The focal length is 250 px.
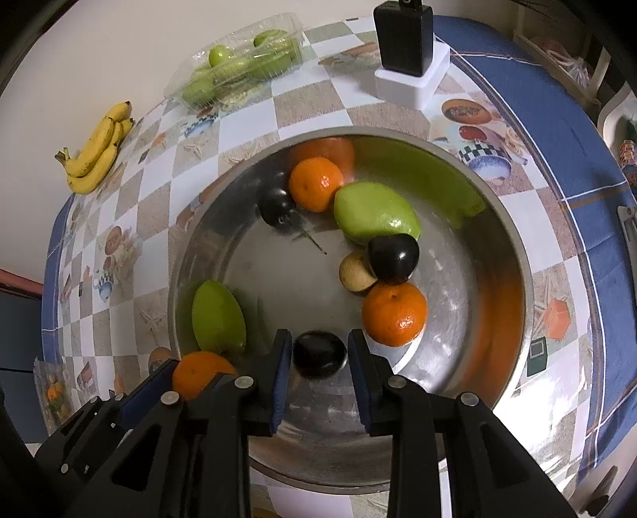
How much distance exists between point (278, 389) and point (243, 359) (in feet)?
0.310

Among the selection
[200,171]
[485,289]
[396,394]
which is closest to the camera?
[396,394]

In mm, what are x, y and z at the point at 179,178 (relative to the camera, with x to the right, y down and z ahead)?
(-151, -105, 223)

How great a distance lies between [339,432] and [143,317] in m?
0.213

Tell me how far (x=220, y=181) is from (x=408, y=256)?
0.182 metres

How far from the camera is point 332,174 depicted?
5.69 inches

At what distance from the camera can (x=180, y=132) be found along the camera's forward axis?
24.8 centimetres

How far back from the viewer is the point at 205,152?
0.723 ft

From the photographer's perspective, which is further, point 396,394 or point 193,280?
point 193,280

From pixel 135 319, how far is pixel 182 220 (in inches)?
4.72

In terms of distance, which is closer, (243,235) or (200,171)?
(243,235)

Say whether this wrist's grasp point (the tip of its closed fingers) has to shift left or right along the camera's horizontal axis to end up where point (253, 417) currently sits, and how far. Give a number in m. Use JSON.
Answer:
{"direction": "left", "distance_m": 0.022}

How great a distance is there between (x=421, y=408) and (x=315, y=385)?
0.098 meters

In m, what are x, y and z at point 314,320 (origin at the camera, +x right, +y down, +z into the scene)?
(-0.002, 0.031, 0.159)

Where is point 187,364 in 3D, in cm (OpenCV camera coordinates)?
(-7.2, 5.0, 11.6)

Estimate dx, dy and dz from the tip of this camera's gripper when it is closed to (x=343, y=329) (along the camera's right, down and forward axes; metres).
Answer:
(0.016, -0.001, 0.023)

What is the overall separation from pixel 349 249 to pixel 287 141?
89 millimetres

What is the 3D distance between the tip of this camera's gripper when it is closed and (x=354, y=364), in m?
0.032

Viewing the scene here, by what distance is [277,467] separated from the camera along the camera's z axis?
0.376 feet

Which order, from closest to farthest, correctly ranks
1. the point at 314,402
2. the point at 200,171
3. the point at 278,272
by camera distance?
the point at 314,402, the point at 278,272, the point at 200,171

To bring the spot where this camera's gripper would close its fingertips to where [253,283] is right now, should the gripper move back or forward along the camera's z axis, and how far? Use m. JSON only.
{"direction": "forward", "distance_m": 0.046}

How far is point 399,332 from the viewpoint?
116 mm

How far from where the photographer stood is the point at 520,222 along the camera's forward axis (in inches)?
5.16

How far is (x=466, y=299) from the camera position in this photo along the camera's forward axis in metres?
0.134

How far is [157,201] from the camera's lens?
227mm

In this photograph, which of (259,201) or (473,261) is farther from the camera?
(259,201)

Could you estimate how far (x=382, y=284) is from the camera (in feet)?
0.417
